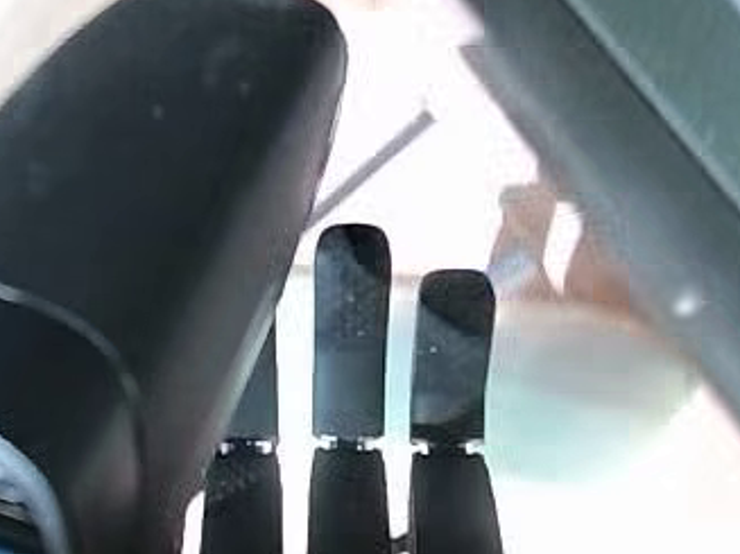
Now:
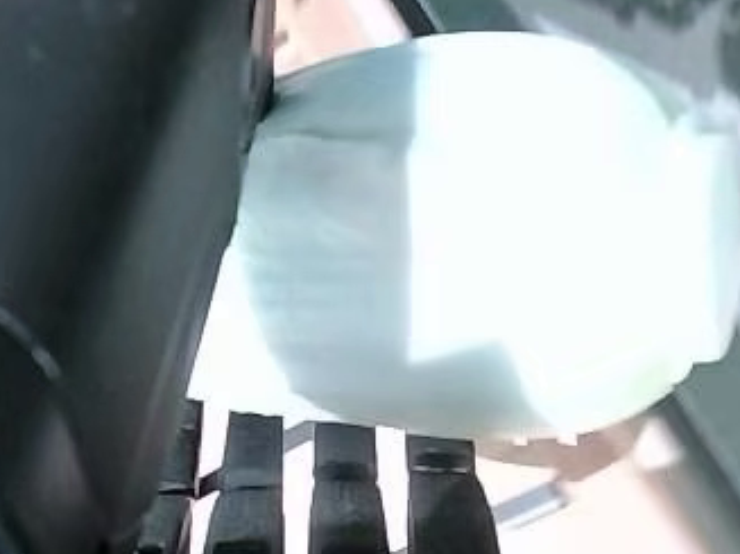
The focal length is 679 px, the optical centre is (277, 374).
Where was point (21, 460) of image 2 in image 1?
on the gripper
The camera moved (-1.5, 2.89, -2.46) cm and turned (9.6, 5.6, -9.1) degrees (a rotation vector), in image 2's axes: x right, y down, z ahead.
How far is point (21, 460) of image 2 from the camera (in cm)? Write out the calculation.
Same point in image 1: it moves with the camera, so can't triangulate
Depth ≈ 5.1 cm
